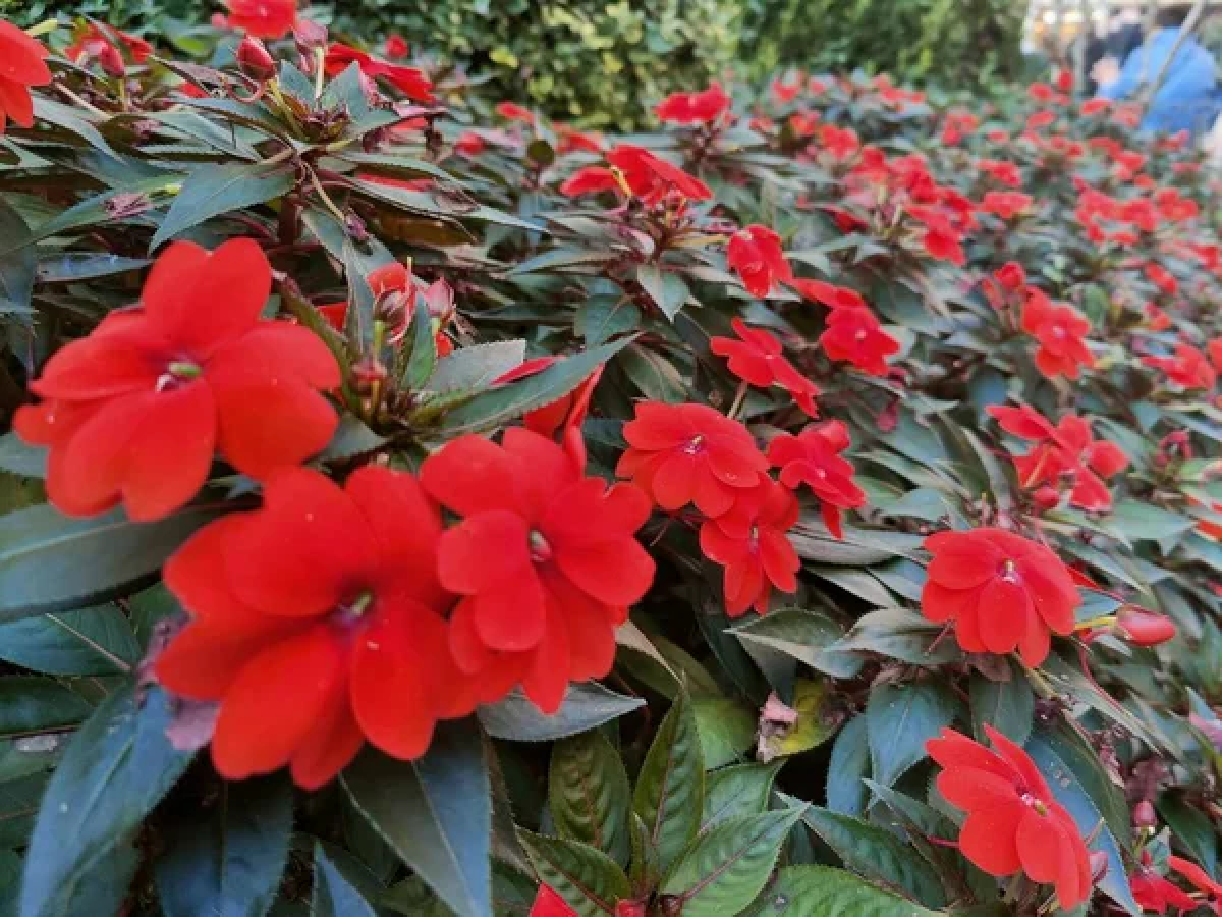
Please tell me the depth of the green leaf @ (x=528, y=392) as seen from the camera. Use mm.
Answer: 281 millimetres
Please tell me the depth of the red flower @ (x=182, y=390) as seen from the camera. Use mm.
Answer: 234 millimetres
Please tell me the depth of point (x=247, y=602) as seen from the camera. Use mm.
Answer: 225 millimetres
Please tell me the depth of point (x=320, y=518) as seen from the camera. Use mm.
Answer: 232 millimetres
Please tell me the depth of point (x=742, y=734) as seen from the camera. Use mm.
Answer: 411 millimetres
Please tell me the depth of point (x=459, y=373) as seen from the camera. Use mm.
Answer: 312 millimetres
